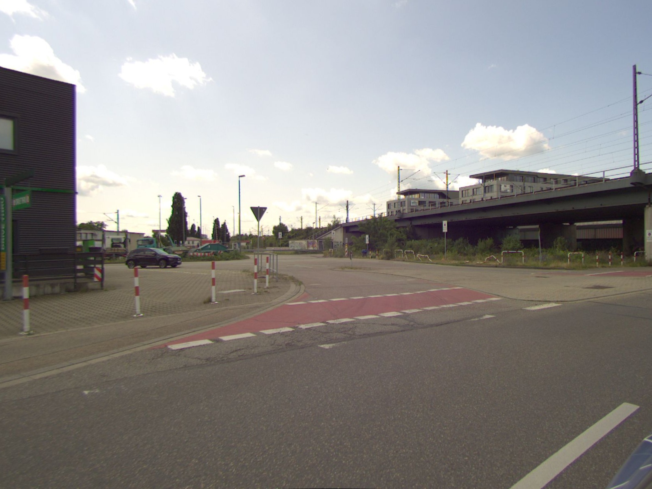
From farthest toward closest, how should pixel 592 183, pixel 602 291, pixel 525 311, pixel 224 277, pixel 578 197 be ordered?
pixel 578 197
pixel 592 183
pixel 224 277
pixel 602 291
pixel 525 311

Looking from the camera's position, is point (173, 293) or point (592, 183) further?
point (592, 183)

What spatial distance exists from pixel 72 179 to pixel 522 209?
44.9 metres

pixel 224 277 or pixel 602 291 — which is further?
pixel 224 277

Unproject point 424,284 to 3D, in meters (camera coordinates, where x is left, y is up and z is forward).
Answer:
(-3.80, -1.47, 15.59)

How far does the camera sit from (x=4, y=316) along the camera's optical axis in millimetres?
9290

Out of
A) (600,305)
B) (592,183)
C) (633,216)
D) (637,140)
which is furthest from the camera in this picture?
(633,216)

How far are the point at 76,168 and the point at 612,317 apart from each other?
1755 centimetres

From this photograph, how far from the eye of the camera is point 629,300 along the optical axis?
10.7m

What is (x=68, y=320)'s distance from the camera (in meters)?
8.57

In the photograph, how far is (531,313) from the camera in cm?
842

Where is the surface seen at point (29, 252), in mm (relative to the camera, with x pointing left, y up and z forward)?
(10515, -287, 14510)

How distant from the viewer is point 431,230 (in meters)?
73.7

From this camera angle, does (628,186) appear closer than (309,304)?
No

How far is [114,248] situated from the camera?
46378 mm

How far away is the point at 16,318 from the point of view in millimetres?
8886

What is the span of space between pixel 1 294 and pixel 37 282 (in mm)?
1449

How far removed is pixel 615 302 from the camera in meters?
10.2

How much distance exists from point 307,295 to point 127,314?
458cm

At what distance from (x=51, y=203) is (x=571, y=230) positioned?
246 feet

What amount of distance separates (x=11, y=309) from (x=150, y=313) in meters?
3.99

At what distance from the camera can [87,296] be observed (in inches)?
472

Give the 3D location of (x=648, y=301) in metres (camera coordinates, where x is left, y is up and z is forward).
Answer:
(-8.30, -1.42, 10.30)
